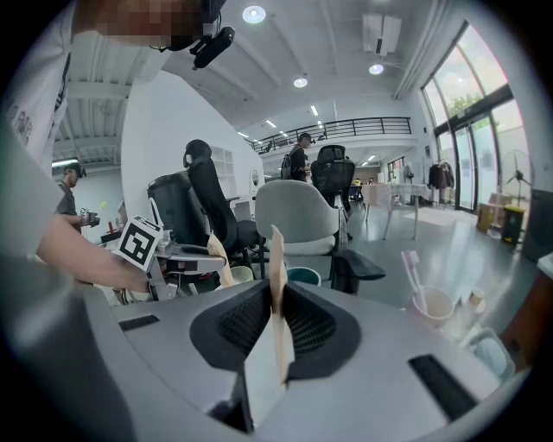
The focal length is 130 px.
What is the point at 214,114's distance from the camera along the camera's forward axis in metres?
2.556

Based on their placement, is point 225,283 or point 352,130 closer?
point 225,283

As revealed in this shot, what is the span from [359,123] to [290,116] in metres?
3.469

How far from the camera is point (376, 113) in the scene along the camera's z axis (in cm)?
355.4

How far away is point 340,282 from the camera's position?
173 millimetres

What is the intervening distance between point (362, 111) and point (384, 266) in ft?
20.085

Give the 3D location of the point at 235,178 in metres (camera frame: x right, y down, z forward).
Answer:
(-1.097, -1.084, 3.234)

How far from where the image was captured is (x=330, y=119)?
17.791 ft

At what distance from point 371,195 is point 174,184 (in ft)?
8.345

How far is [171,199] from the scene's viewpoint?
38.38 inches

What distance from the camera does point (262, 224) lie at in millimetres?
625

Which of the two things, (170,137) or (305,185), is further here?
(170,137)

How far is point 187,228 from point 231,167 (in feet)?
7.853

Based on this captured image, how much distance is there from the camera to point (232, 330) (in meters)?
0.062

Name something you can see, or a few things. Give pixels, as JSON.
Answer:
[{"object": "toothbrush", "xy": [413, 275]}, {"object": "cup", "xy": [435, 304]}]

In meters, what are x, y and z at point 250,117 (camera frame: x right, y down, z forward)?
(-1.353, -5.039, 5.421)

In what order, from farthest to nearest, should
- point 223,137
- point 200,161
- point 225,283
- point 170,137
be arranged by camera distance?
point 223,137 > point 170,137 > point 200,161 > point 225,283

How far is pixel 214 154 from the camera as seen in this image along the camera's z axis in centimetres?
247.8
